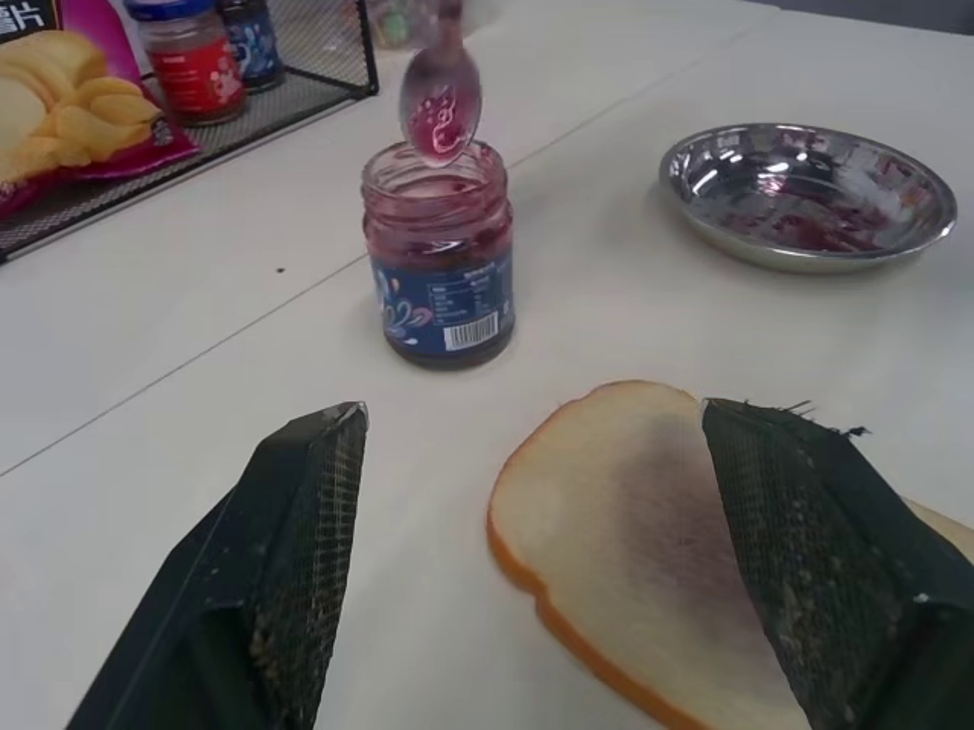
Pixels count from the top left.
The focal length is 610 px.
Work out how long the jar located at (437,224) is. Report lengths in centimeters. Number only. 7.9
Can I get the width of the jar located at (437,224)? Report lengths in centimeters. Number only. 5.1
What's the distance from my viewpoint to the spoon? Report lengths in centimeters. Number only. 19.2
